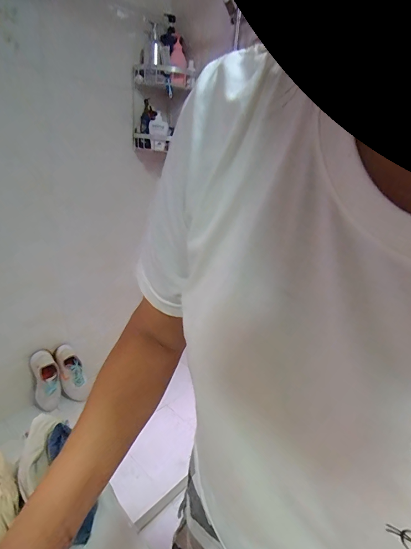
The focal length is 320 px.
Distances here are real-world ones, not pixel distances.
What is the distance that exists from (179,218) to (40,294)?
144.3cm

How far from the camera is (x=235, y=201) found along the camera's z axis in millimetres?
215

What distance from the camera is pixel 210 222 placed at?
0.230 metres

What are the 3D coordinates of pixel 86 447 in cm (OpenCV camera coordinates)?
(-11.5, 16.7, 30.8)

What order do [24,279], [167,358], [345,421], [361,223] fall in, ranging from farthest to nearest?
[24,279] > [167,358] > [345,421] > [361,223]

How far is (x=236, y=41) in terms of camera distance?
1291 millimetres

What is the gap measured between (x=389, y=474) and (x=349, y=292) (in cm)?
9.9

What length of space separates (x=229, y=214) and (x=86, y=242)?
5.013ft

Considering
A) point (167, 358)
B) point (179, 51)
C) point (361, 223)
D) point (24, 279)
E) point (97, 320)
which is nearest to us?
point (361, 223)

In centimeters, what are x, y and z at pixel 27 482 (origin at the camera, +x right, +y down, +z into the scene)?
(-23.4, 27.3, 41.8)

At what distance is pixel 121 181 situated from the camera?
1.636 metres

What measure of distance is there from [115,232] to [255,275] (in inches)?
61.32

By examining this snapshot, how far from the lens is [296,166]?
185 millimetres

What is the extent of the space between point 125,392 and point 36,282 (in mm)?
1263

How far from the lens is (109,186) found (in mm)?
1578

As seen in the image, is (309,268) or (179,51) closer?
(309,268)

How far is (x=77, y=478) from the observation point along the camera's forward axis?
0.952ft

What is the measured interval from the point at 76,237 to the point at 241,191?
5.193 ft

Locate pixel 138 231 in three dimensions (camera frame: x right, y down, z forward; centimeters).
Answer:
(-37.3, -24.0, 177.4)

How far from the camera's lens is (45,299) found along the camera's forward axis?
1.518m

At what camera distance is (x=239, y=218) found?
0.213 m

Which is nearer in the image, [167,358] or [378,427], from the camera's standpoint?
[378,427]
